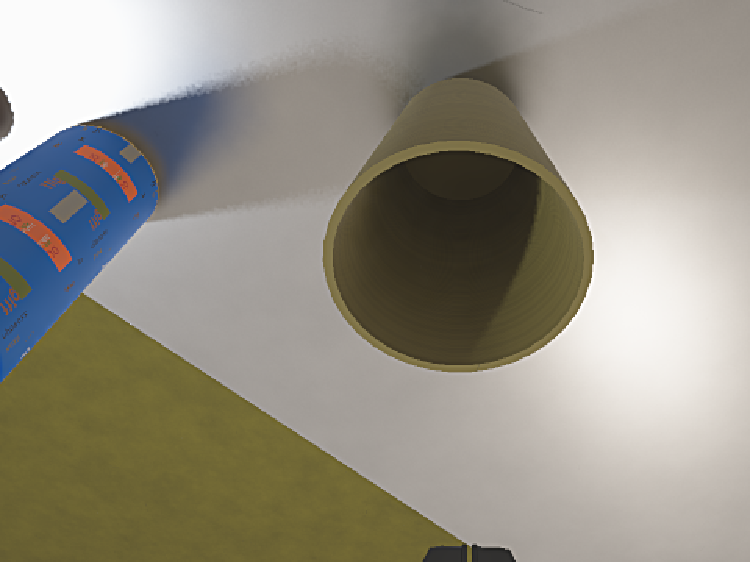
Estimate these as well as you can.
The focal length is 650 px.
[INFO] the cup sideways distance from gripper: 5 mm to the left
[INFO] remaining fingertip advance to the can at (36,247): 120 mm
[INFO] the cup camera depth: 284 mm
